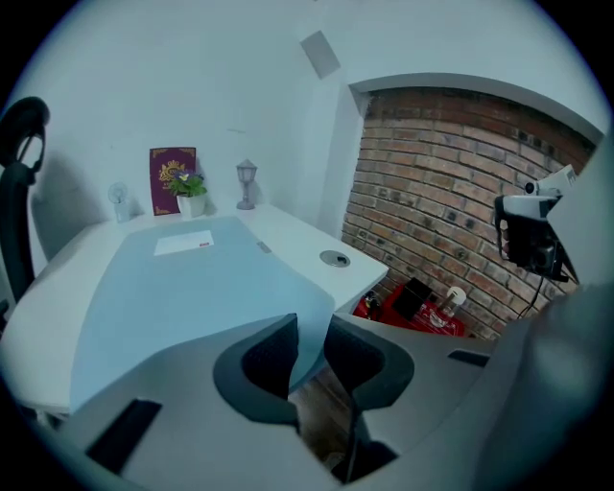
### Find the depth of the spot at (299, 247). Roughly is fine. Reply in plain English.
I'd say 319 millimeters.

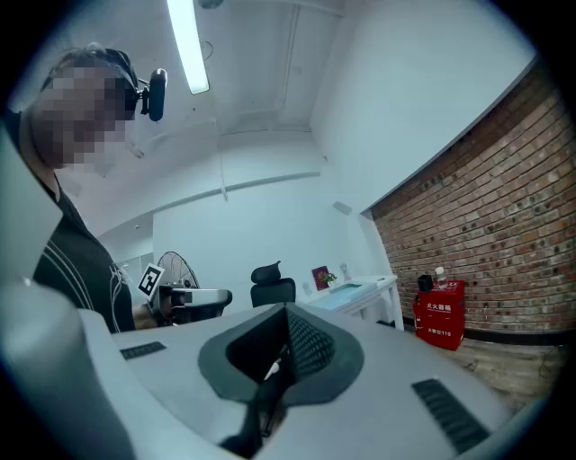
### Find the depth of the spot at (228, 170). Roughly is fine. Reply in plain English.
I'd say 1522 millimeters.

